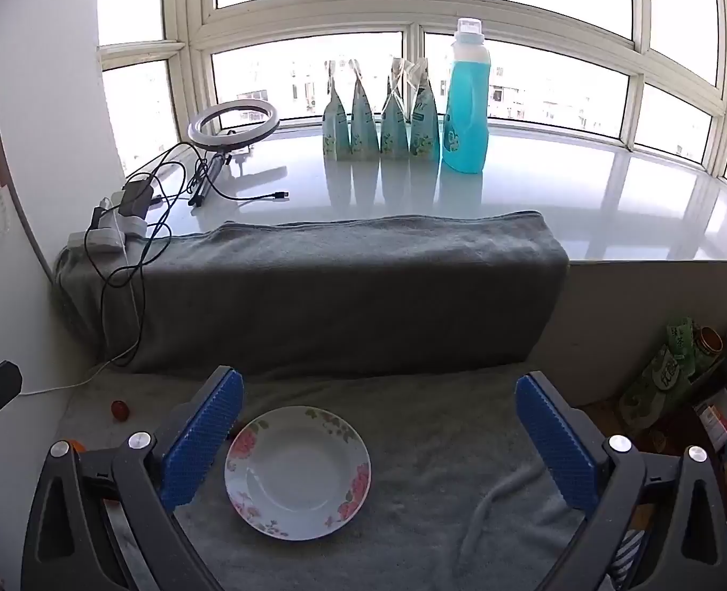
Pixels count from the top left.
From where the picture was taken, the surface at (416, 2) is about 652 millimeters away.
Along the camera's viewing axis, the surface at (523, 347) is 446 millimeters out.
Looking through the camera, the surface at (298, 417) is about 405 millimeters away.
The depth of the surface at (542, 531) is 267 millimeters.
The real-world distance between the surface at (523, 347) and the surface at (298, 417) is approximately 336 millimeters.
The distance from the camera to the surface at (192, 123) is 706 millimeters.
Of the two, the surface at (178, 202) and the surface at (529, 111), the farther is the surface at (529, 111).
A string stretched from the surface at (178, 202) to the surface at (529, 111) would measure 1116 millimeters.
